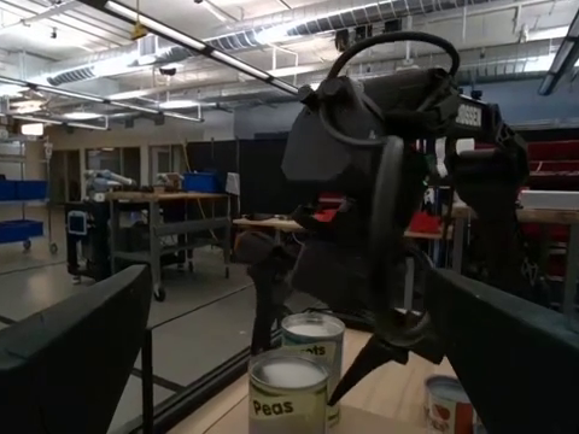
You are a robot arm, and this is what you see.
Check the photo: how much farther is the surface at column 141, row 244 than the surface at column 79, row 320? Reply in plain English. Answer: It's 3.49 m farther away.
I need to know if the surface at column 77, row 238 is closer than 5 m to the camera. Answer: yes
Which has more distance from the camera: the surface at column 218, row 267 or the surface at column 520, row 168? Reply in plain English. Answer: The surface at column 218, row 267 sits farther back.
